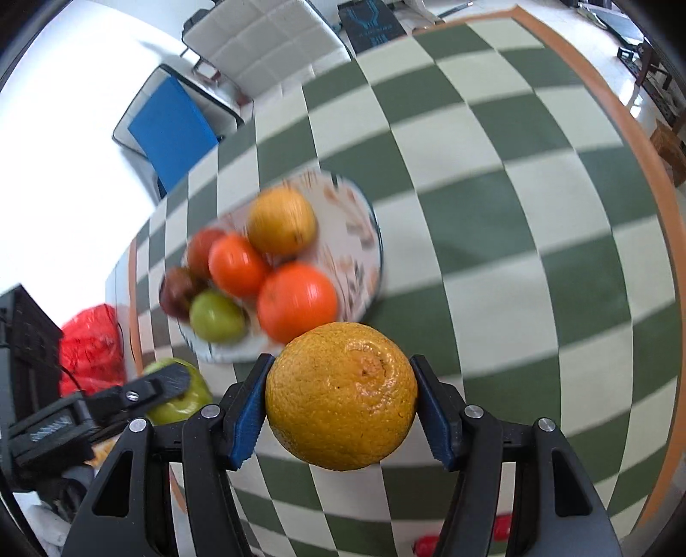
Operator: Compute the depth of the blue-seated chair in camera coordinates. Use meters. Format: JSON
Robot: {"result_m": 0.614}
